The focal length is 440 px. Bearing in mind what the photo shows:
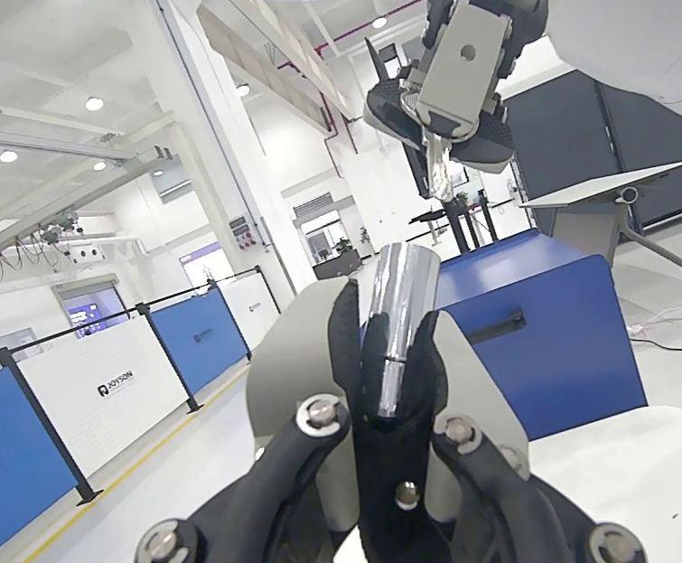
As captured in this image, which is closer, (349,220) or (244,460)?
(244,460)

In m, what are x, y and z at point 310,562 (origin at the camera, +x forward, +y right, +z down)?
(0.079, -0.006, 0.054)

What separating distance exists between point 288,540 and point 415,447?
1.68 inches

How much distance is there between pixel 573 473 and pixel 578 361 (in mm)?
186

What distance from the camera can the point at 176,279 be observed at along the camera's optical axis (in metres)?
6.357

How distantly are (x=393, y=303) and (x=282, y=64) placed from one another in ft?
25.080

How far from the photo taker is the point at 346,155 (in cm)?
754.3

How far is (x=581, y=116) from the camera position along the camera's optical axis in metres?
3.628

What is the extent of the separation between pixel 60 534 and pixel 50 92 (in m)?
4.362

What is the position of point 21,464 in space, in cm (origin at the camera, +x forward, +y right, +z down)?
(285.7, -208.5, 118.7)

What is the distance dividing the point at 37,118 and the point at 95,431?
11.173ft

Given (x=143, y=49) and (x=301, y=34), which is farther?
(x=301, y=34)

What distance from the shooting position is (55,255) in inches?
222.27

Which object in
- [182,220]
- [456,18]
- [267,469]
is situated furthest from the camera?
[182,220]

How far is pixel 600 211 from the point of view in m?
2.257

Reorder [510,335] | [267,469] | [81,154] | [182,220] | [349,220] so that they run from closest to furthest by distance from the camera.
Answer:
[267,469] → [510,335] → [81,154] → [182,220] → [349,220]

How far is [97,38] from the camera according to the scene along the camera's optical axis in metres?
4.645

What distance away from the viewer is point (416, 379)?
112 millimetres

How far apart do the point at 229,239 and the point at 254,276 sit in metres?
0.695

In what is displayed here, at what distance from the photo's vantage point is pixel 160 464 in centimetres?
322.9

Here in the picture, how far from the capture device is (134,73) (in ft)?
17.033

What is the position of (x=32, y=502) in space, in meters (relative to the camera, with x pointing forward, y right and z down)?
(2.823, -2.013, 1.427)

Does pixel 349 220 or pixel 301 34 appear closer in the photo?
pixel 301 34
